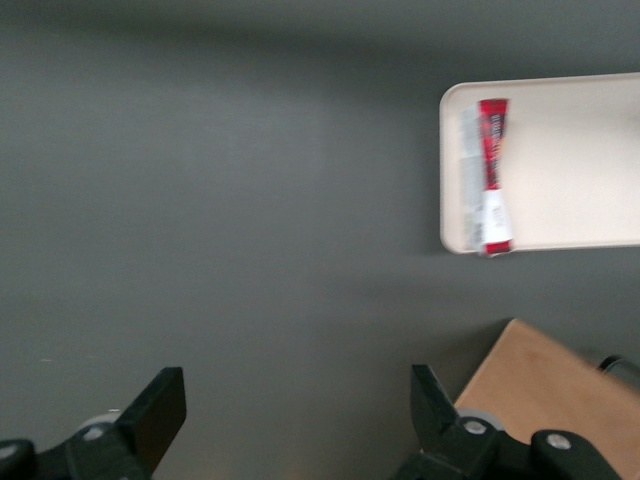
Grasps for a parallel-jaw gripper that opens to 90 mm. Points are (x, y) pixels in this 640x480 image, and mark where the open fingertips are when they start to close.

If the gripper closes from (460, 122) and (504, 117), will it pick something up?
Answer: No

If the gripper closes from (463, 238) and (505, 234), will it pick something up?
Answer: No

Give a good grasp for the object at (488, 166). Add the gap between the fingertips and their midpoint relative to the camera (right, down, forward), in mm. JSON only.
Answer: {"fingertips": [[461, 191], [505, 177]], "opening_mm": 65, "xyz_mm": [231, -87, 556]}

